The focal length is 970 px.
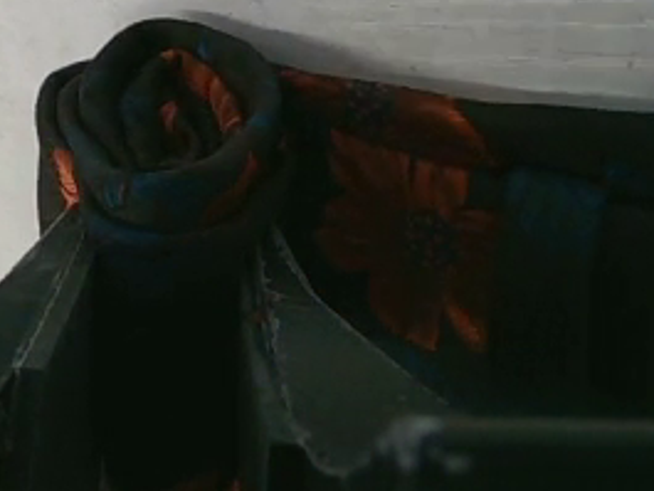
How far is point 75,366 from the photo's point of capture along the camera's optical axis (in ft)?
0.280

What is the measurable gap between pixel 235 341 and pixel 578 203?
0.198ft

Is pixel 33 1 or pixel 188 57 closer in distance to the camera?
pixel 188 57

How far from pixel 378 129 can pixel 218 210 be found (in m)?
0.032

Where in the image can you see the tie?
(166, 122)

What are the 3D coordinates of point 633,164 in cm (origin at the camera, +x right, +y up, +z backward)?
(4.0, 1.1, -13.2)

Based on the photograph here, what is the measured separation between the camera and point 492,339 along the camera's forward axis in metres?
0.146

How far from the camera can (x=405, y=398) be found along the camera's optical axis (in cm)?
8.0

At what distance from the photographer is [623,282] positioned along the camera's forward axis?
13.5 centimetres

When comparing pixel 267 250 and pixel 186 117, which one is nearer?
pixel 267 250

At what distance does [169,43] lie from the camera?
0.533ft

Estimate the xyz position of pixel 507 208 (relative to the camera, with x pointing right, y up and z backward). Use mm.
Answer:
(25, 5, -140)

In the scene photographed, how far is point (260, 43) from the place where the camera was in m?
0.165

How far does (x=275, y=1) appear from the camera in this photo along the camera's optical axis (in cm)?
15.9

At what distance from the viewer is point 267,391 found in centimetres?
8.6

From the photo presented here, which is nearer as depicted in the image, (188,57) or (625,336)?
(625,336)
